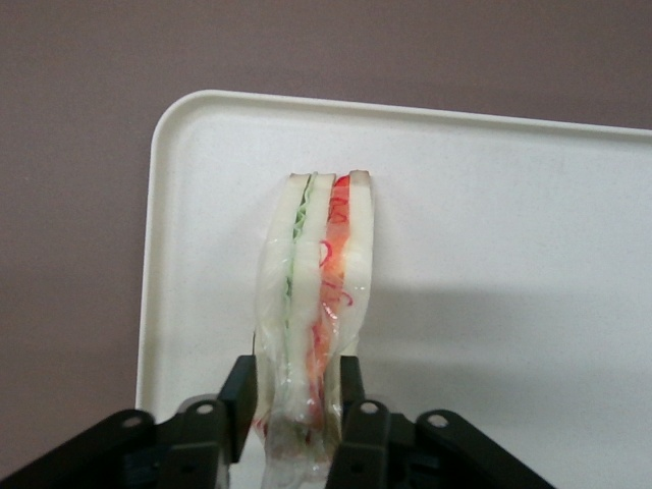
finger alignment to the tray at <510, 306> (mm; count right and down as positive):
(+118, -9)
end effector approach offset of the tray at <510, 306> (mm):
67
